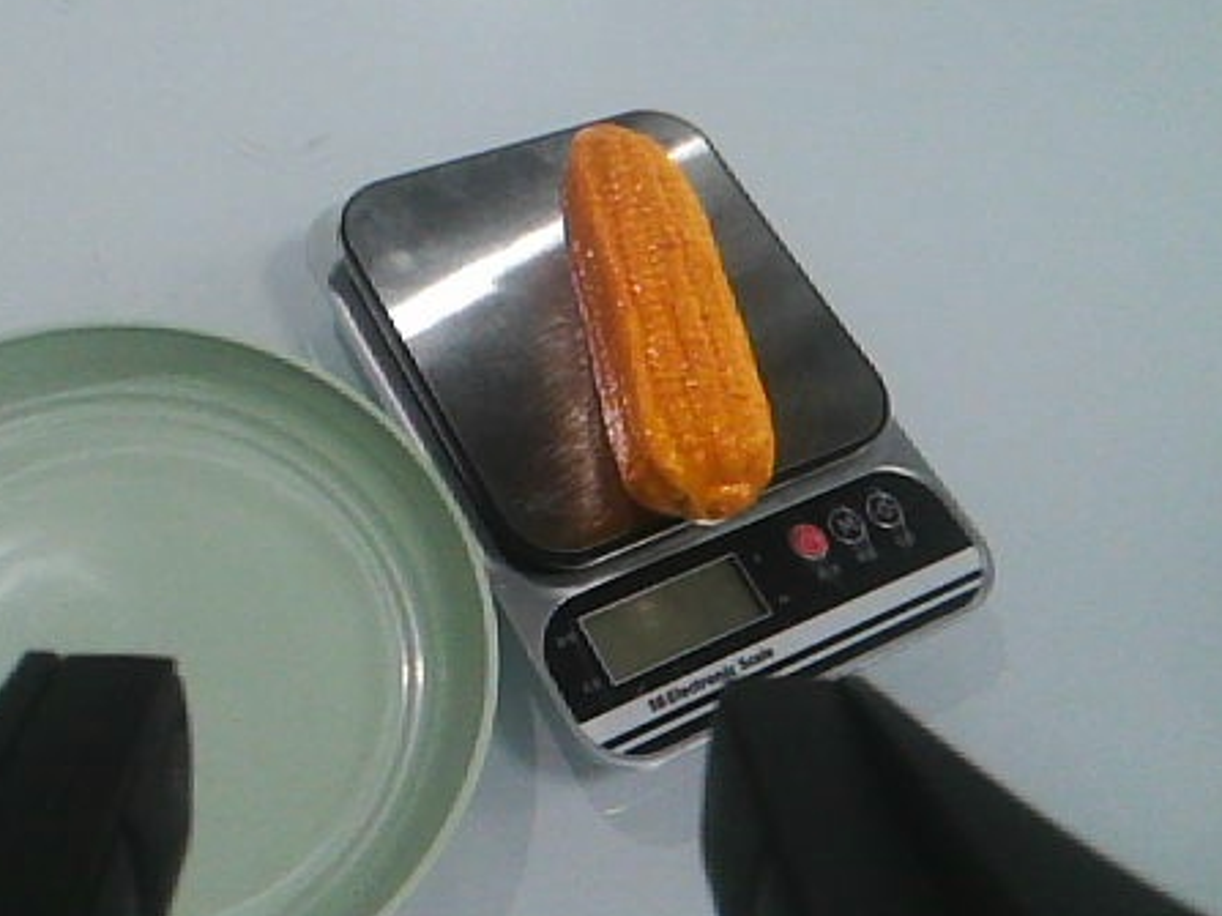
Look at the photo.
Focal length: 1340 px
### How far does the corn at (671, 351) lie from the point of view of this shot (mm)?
359 mm.

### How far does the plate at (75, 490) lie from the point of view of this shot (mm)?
385 mm.

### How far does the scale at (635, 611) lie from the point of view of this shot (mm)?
376 mm.

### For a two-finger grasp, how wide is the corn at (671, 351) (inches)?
1.6 in.

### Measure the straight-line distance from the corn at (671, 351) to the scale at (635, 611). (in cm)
7.4 cm.

